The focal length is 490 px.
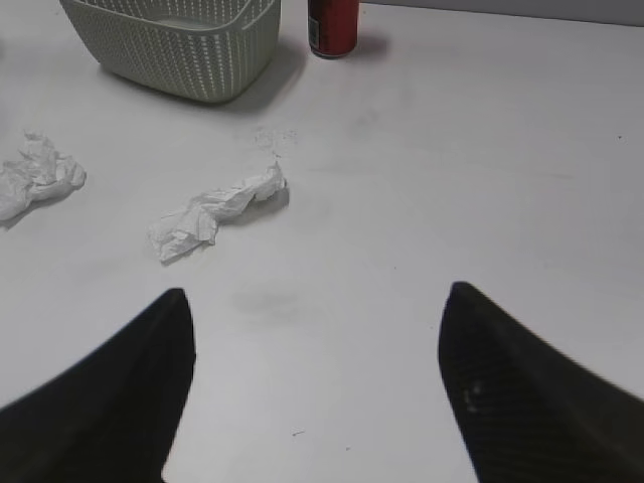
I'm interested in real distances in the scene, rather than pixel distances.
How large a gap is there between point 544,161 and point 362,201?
17.2 centimetres

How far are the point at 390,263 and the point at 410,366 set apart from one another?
0.273 ft

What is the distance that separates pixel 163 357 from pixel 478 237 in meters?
0.335

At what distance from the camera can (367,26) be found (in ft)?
1.952

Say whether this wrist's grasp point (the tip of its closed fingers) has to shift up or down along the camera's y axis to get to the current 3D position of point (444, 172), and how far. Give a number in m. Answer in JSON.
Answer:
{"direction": "up", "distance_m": 0.071}

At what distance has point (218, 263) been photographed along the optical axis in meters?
0.383

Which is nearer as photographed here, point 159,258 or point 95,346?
point 95,346

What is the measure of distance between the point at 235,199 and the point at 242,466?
0.190 meters

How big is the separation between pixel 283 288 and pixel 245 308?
1.24 inches

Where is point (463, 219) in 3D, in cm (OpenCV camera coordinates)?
(11.4, -0.3, 40.6)

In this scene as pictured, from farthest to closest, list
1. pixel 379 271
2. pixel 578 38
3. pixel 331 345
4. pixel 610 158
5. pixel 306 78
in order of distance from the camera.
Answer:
pixel 578 38 → pixel 306 78 → pixel 610 158 → pixel 379 271 → pixel 331 345

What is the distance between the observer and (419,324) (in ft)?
1.141

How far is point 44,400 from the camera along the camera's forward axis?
0.074 meters

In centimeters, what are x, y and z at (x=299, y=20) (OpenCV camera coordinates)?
(-3.0, -24.7, 60.5)

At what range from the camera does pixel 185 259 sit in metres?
0.385

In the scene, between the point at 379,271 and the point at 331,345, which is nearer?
the point at 331,345

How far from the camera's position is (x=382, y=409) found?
1.023ft

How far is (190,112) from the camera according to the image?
0.498 m

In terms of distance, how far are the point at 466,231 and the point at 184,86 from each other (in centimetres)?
29.8

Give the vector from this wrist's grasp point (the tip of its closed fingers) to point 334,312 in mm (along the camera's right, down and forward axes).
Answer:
(9, 39, 233)

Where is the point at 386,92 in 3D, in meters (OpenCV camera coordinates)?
(0.065, -0.137, 0.515)

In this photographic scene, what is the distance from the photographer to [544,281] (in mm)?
369

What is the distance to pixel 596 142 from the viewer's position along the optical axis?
462 millimetres

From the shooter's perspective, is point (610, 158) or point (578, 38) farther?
point (578, 38)

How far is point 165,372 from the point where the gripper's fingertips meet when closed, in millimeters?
38

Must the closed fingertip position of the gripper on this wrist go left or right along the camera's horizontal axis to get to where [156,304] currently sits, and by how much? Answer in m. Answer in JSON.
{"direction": "left", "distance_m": 0.035}

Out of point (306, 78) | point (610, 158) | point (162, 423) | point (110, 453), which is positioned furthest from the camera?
point (306, 78)
